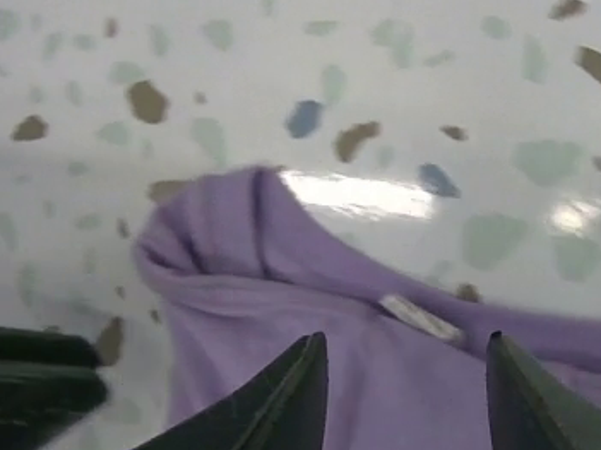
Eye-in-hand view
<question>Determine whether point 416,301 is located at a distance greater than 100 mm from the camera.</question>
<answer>Yep.</answer>
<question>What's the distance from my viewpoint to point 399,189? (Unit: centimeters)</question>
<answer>The camera sees point 399,189 at a depth of 24.0 cm.</answer>
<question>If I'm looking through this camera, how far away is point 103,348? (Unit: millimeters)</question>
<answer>The distance from the camera to point 103,348 is 298 mm.</answer>
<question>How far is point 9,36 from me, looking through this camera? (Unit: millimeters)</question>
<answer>Along the camera's viewing axis, point 9,36 is 322 mm out.</answer>
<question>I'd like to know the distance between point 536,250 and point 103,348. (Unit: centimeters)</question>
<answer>The actual distance between point 536,250 and point 103,348 is close to 18.5 cm.</answer>
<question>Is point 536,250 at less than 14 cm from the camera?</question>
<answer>Nope.</answer>
